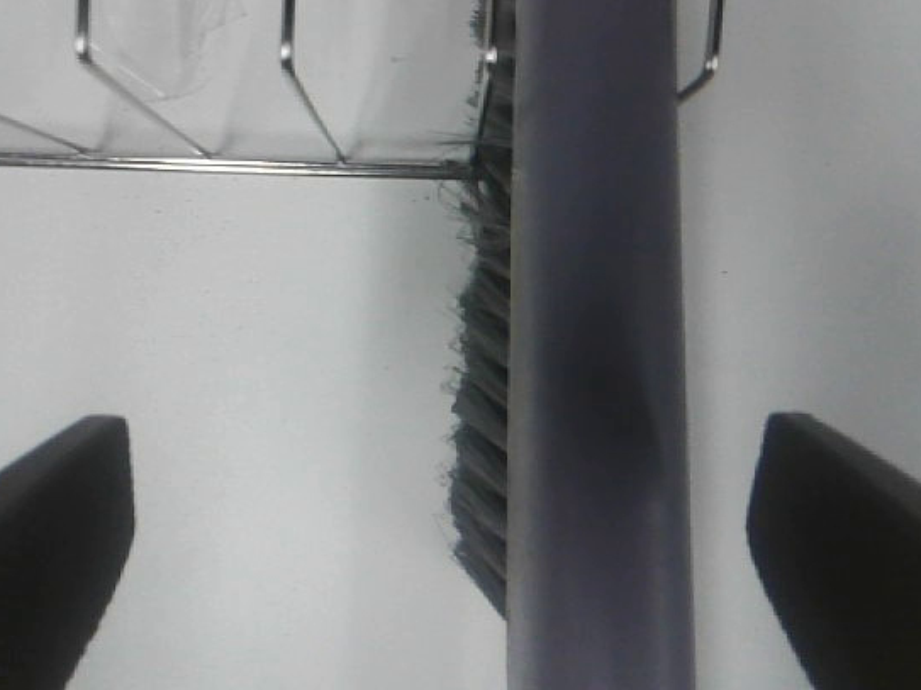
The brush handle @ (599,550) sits 4.1cm from the gripper's fingertips.
